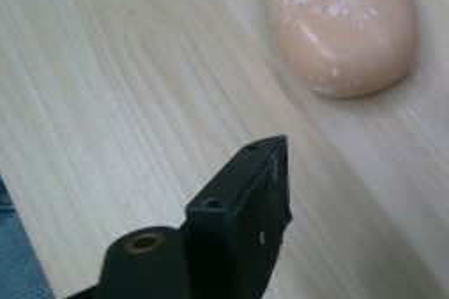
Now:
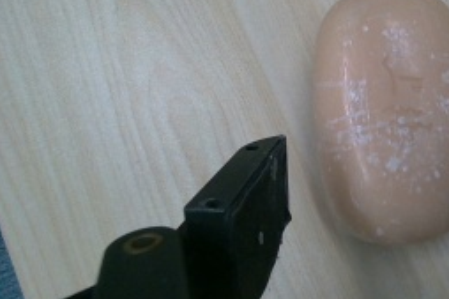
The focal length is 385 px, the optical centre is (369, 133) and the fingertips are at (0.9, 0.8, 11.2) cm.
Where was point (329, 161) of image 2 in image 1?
[281, 25]
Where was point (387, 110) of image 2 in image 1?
out of view
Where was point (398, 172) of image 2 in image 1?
[340, 15]
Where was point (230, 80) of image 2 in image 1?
[194, 12]
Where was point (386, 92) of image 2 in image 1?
out of view
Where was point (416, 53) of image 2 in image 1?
out of view
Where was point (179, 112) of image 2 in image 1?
[152, 43]
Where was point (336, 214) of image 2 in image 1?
[293, 78]
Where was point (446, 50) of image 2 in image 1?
out of view
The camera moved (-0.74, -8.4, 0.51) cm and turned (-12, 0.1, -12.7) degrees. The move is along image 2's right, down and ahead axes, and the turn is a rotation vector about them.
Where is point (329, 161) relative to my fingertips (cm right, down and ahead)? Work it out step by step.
Match in image 1: (281, 25)
Lens distortion: small
Without the rotation = (281, 25) rotated by (12, -0.1, 12.7) degrees = (310, -87)
Shift in y = -87 - 161 = -248 px
Pixels from centre = -87 - 133 = -220 px
Depth = (focal length × move down - pixels from centre × move ahead) / shift = (385 × (-8.4) - (-220) × 0.51) / (-248) = (-3234 - (-112.2)) / (-248) = -3121.8 / (-248) = 12.6 cm
Right of the camera = (x - centre x) × depth / focal length = (329 - 369) × 12.6 / 385 = -1.3 cm
Down from the camera = (y - centre y) × depth / focal length = (161 - 133) × 12.6 / 385 = 0.9 cm
From the fingertips = (right, down, depth) - fingertips = (-1.3, 0.9, 12.6) - (0.9, 0.8, 11.2) = (-2.2, 0.1, 1.4) cm
Between the fingers? maybe
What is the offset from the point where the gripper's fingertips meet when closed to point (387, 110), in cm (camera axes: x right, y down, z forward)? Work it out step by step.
Match in image 1: out of view, so can't triangulate
Depth ≈ 12.4 cm
Right of the camera = (x - centre x) × depth / focal length = (387 - 369) × 12.4 / 385 = 0.6 cm
Down from the camera = (y - centre y) × depth / focal length = (110 - 133) × 12.4 / 385 = -0.7 cm
From the fingertips = (right, down, depth) - fingertips = (0.6, -0.7, 12.4) - (0.9, 0.8, 11.2) = (-0.3, -1.5, 1.2) cm
Between the fingers? no
